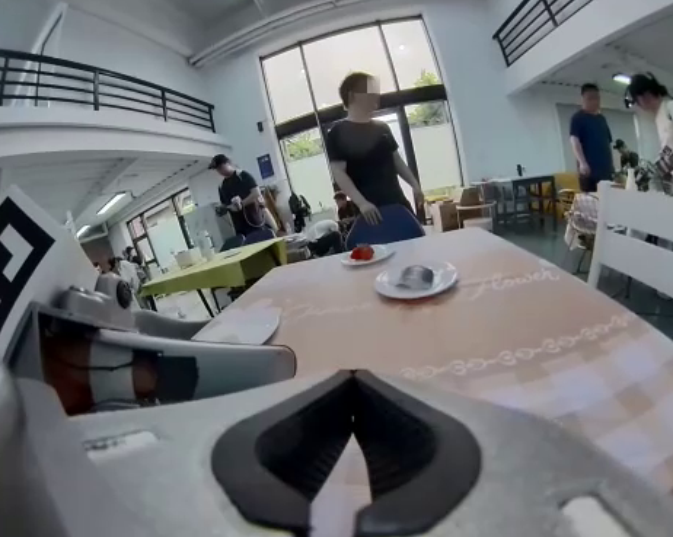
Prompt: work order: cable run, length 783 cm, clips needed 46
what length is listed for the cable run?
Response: 783 cm

Prompt: What's the additional depth of the spot at (x=558, y=243) compared with the spot at (x=270, y=396)? Use a full sentence.
Response: Taking the spot at (x=270, y=396) as the reference, the spot at (x=558, y=243) is farther away by 1.88 m.

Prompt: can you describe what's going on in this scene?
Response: a gripper is in front of a table with a pinkish checked cloth and some white plates on it. someone in a dark t-shirt stands behind a blue chair on the far side, and more people are around the room. it's a high-ceilinged space with big windows and black-railed balconies.

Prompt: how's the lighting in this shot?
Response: it's bright, with daylight coming in through the tall windows at the back.

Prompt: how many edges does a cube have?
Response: twelve edges

Prompt: Does the point seen at (x=415, y=278) lie farther from the camera than the spot at (x=230, y=258)?
Response: No.

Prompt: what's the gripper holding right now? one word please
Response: nothing

